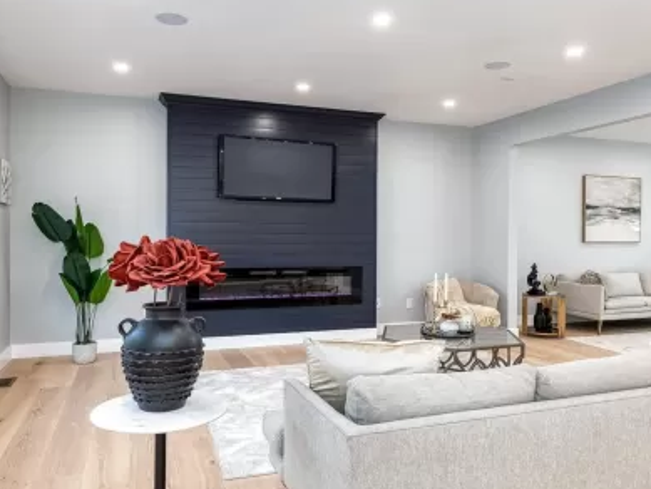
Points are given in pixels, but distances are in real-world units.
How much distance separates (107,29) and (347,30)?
1.64m

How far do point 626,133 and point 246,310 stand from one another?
18.0 feet

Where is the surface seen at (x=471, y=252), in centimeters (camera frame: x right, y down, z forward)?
(190, 10, 726)

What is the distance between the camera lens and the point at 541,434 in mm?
1954

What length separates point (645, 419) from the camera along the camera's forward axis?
2137 millimetres

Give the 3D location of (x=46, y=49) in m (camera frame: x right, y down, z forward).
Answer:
(-2.15, -1.50, 4.32)

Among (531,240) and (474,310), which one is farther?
(531,240)

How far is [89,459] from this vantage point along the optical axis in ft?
9.92

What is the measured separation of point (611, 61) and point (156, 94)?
13.7 feet

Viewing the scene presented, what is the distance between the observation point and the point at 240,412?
3.77m

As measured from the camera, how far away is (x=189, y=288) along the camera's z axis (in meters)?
5.82

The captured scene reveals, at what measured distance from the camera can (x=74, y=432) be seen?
11.2 feet

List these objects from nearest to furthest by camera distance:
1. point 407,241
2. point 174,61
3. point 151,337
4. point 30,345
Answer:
1. point 151,337
2. point 174,61
3. point 30,345
4. point 407,241

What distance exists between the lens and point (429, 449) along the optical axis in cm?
179

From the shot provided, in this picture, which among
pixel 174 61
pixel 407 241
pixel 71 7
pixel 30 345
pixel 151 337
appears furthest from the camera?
pixel 407 241

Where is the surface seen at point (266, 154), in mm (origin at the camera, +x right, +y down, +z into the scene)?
(-626, -959, 5998)

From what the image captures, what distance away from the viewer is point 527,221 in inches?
298

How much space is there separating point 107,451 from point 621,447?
260 centimetres

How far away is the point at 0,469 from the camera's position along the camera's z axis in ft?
9.46

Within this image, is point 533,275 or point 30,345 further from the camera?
point 533,275

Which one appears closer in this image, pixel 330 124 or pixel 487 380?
pixel 487 380

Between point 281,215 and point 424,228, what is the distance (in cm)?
197

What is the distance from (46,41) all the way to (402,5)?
2625mm
